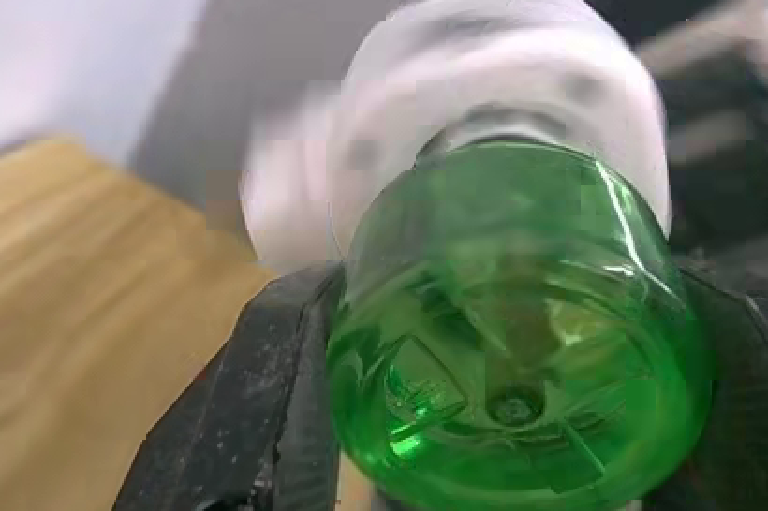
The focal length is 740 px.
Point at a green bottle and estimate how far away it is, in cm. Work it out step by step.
Pixel: (523, 369)
Endpoints: (328, 355), (691, 312)
Size in the image = √((691 - 328)² + (355 - 312)²) = 366 px
Actual size ≈ 3.9 cm
Distance from the camera = focal length · actual size / size in the image = 740 · 3.9 / 366 = 7.9 cm
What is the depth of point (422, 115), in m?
0.108
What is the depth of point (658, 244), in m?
0.088
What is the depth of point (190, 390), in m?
0.068
